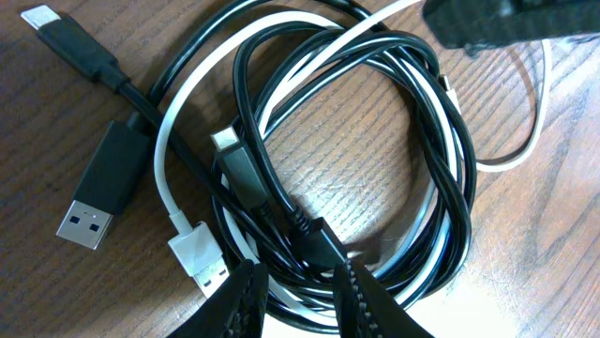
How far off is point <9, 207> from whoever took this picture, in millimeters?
Seen from the camera, point <9, 207> lies at a depth of 92 mm.
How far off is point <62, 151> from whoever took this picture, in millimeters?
Seen from the camera, point <62, 151> lies at a depth of 96 mm.
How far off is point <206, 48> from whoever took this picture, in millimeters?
Seen from the camera, point <206, 48> lies at a depth of 109 mm.
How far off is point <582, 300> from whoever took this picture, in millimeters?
Seen from the camera, point <582, 300> lies at a depth of 189 mm.
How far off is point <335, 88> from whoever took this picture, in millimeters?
Seen from the camera, point <335, 88> lies at a depth of 126 mm.
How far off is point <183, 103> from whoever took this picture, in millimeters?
Seen from the camera, point <183, 103> lies at a depth of 107 mm.
